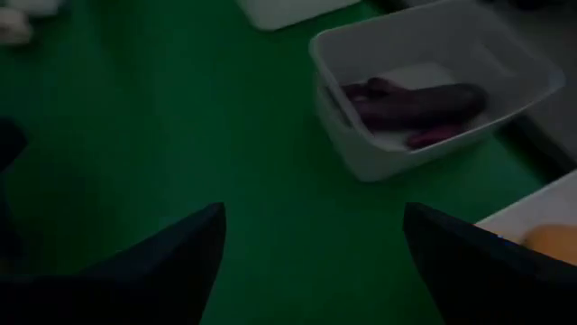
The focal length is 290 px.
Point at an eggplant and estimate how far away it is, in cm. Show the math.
Location: (429, 107)
Edge pixels: (418, 90), (424, 128)
Apparent size = sqrt((424 - 418)^2 + (128 - 90)^2) = 38 px
Actual size: about 4.0 cm
Depth = focal length * actual size / apparent size = 290 * 4.0 / 38 = 30.5 cm
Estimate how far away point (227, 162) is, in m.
0.30
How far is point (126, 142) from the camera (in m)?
0.31
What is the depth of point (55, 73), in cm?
34.8
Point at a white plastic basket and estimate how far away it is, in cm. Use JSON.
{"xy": [442, 43], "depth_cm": 34.3}
